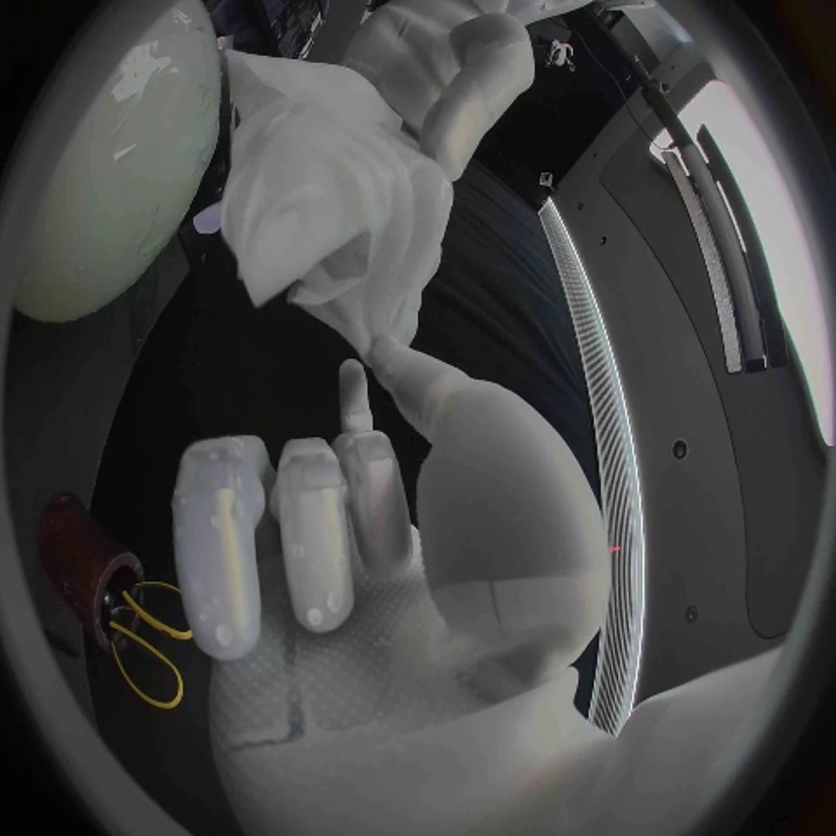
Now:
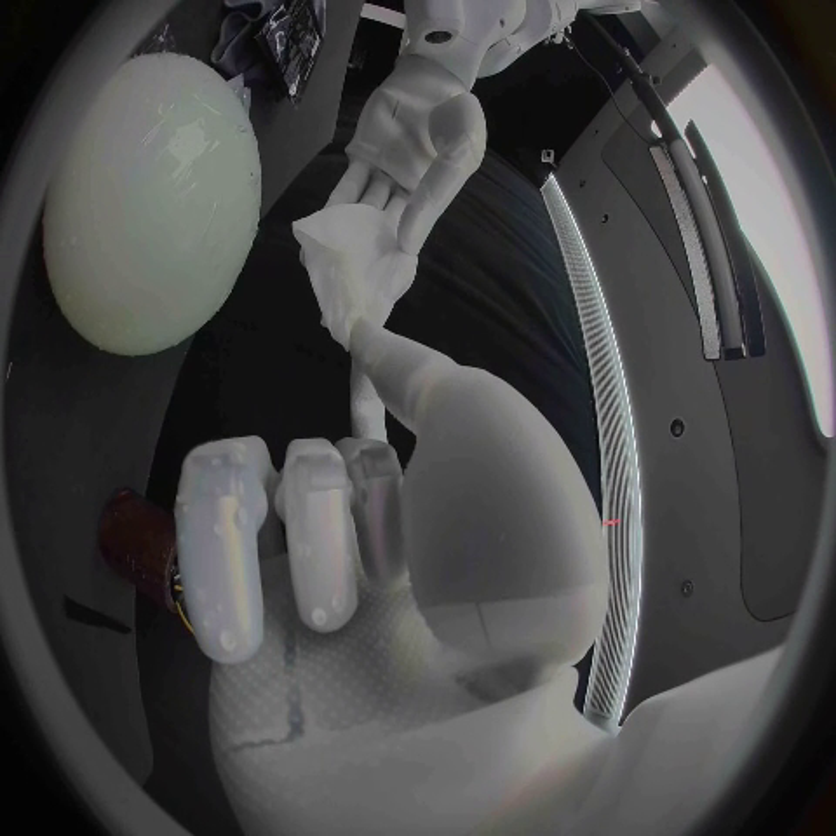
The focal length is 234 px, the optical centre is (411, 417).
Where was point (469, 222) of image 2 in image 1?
[469, 238]
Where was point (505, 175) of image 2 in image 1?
[503, 196]
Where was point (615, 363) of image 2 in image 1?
[615, 386]
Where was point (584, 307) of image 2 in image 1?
[582, 330]
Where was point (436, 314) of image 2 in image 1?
[434, 329]
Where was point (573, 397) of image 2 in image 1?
[573, 422]
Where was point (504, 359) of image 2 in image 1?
[504, 380]
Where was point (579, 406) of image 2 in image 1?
[578, 430]
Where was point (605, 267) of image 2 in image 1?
[603, 290]
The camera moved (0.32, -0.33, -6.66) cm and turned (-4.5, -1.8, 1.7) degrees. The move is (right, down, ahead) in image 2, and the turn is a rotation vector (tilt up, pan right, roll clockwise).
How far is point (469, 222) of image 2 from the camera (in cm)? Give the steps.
In image 1: (469, 238)
Lens distortion: too large to triangulate
Estimated depth ≈ 106.3 cm
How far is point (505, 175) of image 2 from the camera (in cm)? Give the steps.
In image 1: (503, 196)
Lens distortion: too large to triangulate
Estimated depth ≈ 152.0 cm
